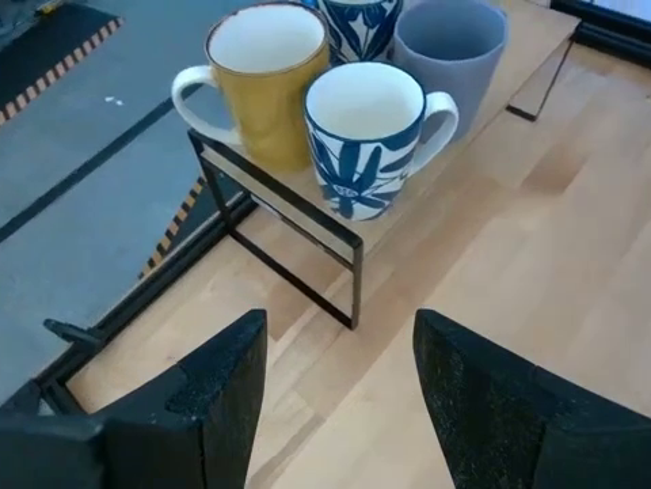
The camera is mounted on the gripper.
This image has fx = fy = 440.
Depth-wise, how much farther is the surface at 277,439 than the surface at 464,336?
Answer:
approx. 13.4 inches
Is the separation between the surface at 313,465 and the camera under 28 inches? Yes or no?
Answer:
yes
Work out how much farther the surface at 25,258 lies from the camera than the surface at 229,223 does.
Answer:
approx. 37.3 inches
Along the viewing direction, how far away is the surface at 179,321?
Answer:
approx. 19.8 inches
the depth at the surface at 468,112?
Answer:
approx. 15.5 inches
